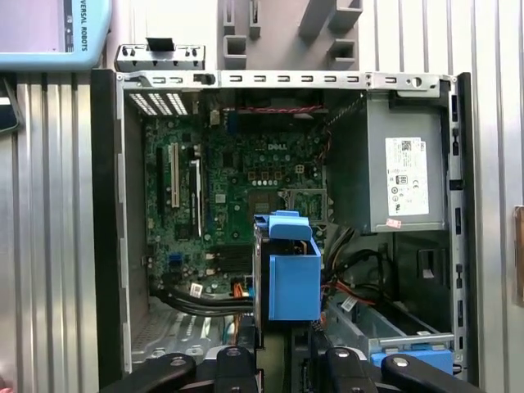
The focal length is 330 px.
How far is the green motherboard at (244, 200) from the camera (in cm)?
45.1
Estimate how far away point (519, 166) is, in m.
0.503
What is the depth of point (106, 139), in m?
0.283
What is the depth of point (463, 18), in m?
0.497
